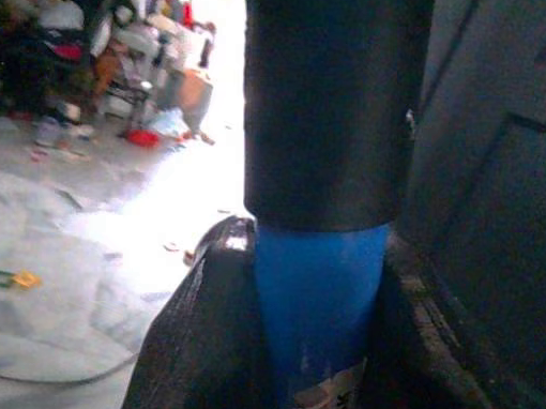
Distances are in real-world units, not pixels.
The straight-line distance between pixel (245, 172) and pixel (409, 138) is 2.4cm.
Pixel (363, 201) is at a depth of 6.0cm.
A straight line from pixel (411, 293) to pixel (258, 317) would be 2.4cm long.
